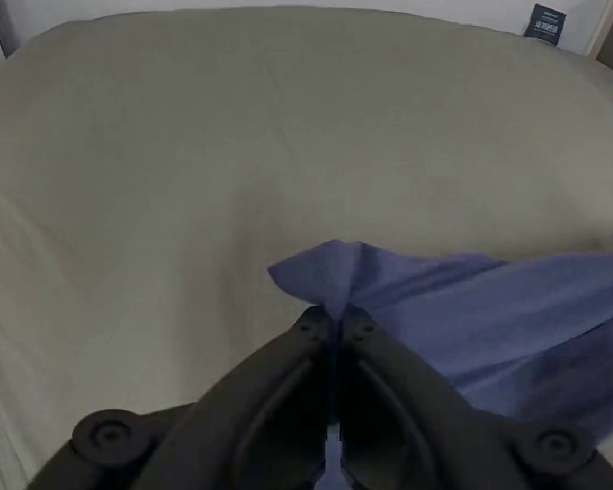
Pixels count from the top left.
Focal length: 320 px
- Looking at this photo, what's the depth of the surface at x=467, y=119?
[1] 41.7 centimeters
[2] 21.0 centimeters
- 1
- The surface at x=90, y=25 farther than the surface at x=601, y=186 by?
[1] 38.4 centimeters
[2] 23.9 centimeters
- 2
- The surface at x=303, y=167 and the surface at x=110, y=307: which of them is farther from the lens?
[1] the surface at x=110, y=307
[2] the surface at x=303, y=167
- 2
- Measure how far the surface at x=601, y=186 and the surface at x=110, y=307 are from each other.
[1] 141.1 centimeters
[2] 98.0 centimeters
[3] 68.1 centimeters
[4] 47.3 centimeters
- 3
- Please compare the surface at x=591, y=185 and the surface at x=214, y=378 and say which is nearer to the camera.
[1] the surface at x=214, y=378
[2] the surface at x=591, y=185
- 1
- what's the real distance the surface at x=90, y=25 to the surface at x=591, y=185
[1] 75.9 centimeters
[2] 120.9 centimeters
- 2
